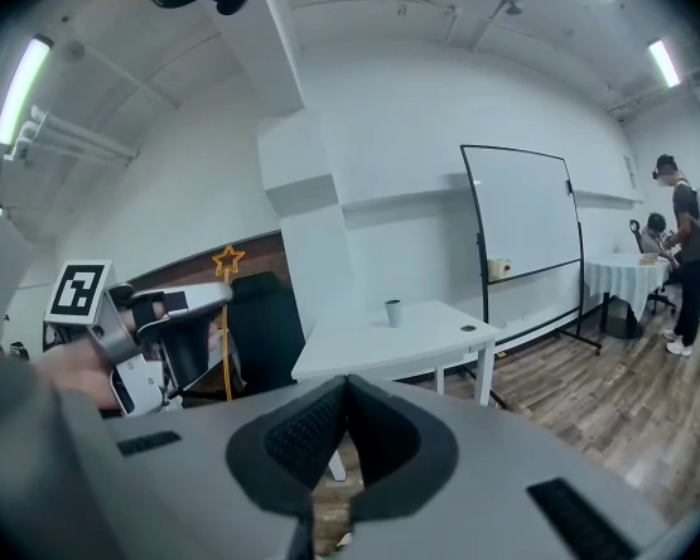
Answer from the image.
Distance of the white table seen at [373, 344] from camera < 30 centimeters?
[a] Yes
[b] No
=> b
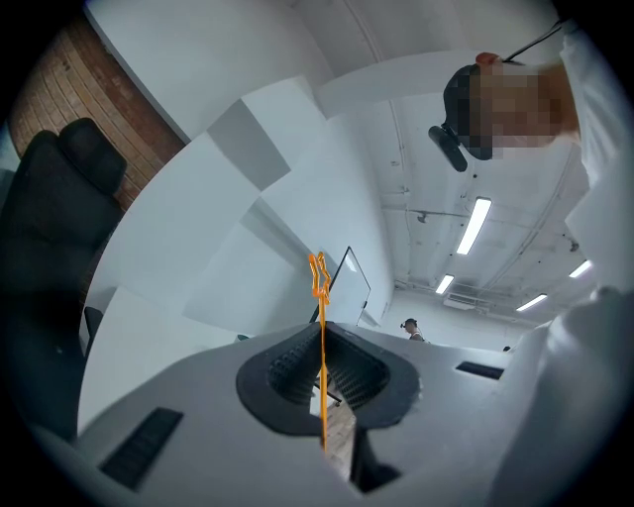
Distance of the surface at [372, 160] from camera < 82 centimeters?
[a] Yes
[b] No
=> b
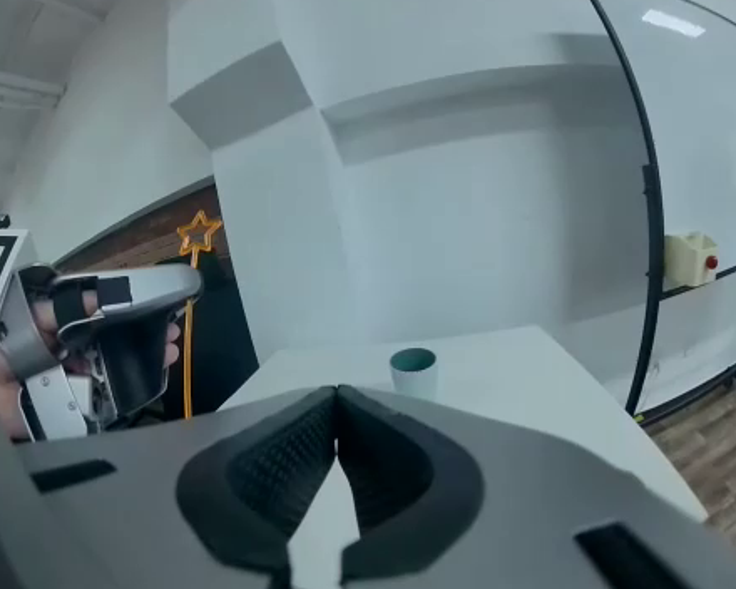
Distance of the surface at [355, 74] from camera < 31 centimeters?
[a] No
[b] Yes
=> a
